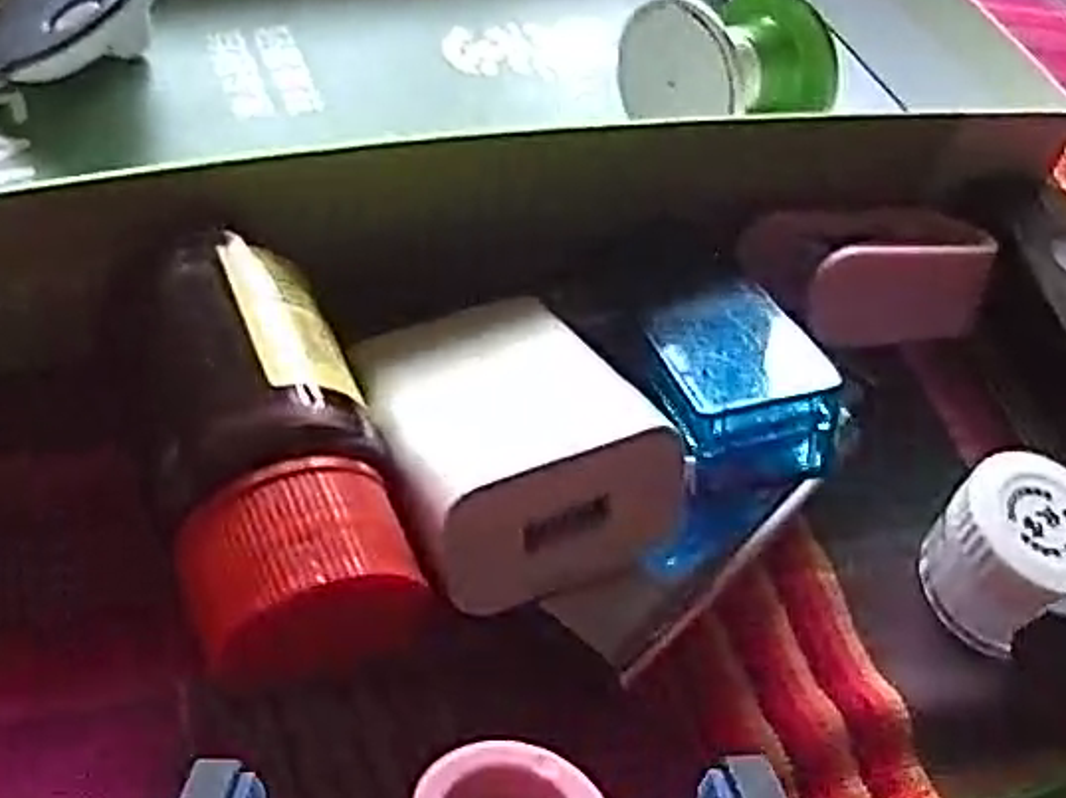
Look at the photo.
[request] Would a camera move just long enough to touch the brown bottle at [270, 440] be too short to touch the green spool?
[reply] yes
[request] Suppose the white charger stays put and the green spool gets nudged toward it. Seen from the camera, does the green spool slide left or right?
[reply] left
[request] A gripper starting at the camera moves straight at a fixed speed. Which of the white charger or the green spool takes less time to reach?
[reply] the white charger
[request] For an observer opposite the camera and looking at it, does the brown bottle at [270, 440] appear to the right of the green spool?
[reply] yes
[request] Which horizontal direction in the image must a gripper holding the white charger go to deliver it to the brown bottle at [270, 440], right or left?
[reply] left
